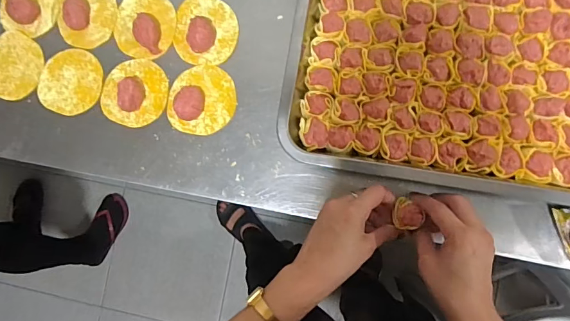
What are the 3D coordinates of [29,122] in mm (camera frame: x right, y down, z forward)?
(-327, -47, 532)

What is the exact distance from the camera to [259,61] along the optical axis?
19.51 inches

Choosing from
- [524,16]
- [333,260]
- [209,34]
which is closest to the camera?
[333,260]

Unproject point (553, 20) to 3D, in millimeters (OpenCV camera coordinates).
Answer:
(277, -142, 430)

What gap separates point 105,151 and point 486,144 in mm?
442

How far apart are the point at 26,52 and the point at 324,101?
389 mm

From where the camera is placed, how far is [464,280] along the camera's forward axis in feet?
1.186

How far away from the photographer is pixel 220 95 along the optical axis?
501mm

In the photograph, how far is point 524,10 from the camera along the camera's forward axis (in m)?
0.437

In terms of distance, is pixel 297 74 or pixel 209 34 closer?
pixel 297 74

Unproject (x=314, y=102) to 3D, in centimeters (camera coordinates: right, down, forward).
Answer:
(3.2, -6.2, 45.2)

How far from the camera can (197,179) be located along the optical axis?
1.638ft

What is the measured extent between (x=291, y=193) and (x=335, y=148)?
0.077 meters

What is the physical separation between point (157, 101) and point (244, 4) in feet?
0.520

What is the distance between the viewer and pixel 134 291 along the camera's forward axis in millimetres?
1348

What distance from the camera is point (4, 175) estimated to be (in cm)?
168.4

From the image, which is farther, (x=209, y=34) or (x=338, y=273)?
(x=209, y=34)

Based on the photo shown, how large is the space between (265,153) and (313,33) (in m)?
0.146

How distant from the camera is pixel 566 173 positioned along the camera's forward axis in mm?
410

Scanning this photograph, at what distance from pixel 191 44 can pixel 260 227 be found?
79.0cm

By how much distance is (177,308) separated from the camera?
132.9 centimetres

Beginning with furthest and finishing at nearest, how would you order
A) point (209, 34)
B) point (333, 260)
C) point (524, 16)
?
1. point (209, 34)
2. point (524, 16)
3. point (333, 260)

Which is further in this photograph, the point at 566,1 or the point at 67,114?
the point at 67,114
